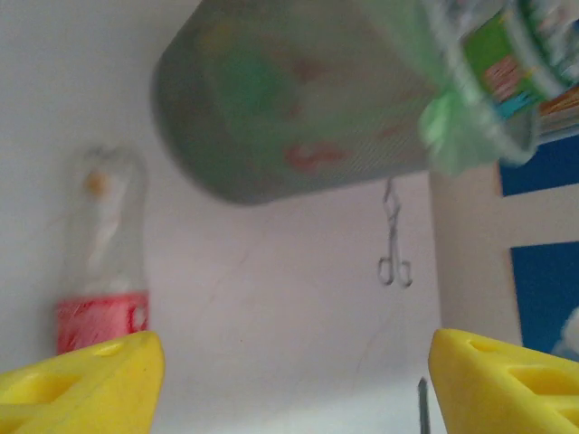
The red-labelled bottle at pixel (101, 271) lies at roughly 300 millimeters from the camera.
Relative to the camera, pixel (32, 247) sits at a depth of 268 millimeters.
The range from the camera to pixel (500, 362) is 71 millimeters.
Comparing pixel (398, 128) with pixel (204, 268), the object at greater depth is pixel (204, 268).
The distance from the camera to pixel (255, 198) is 382 millimeters.
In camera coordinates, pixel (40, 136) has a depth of 285 millimeters.
